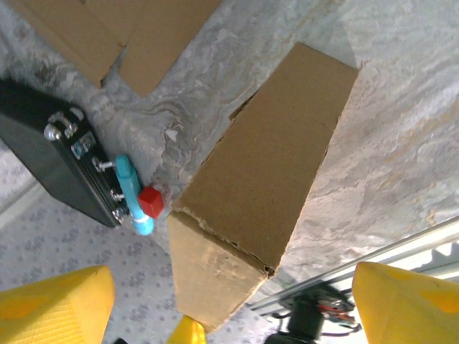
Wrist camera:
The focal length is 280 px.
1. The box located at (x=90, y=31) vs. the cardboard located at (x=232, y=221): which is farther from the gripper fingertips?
box
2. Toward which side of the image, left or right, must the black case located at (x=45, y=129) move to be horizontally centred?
right
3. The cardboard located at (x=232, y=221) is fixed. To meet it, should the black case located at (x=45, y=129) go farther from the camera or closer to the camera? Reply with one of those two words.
closer
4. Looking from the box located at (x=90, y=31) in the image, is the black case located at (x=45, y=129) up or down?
down
